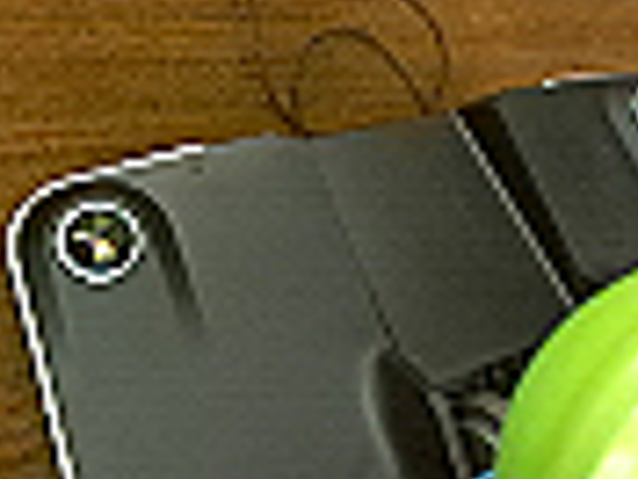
Distance of the surface at (467,301) from the lens? Answer in a sentence.
The z-distance from the camera to the surface at (467,301) is 537 mm.
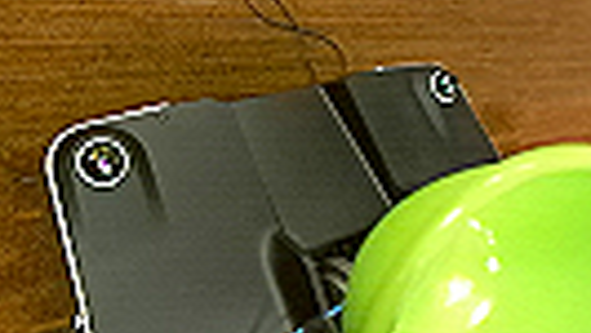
Distance of the brown wood-grain floor @ (59,28) from the lens? Answer in a sentence.
The z-distance from the camera to the brown wood-grain floor @ (59,28) is 727 mm.
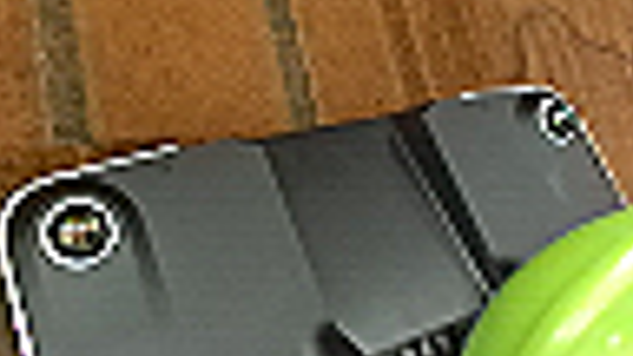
Distance of the surface at (89,194) from the lens? Answer in a sentence.
The z-distance from the camera to the surface at (89,194) is 469 mm.
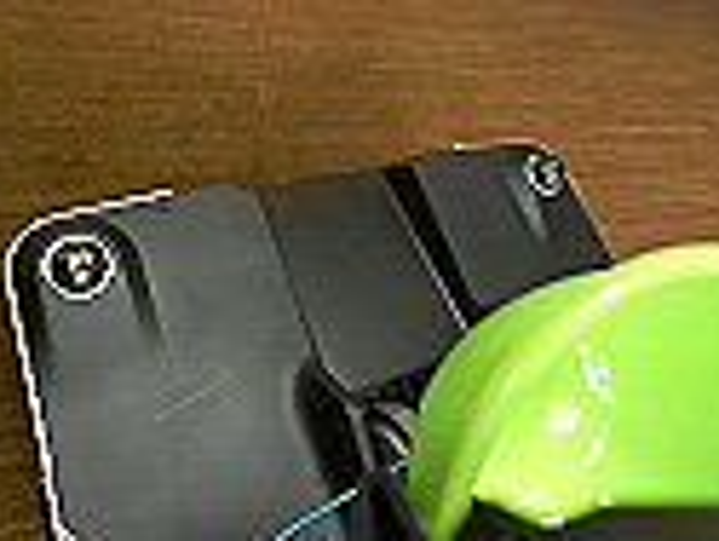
Distance of the surface at (434,221) from the lens? Answer in a sentence.
The z-distance from the camera to the surface at (434,221) is 588 mm.
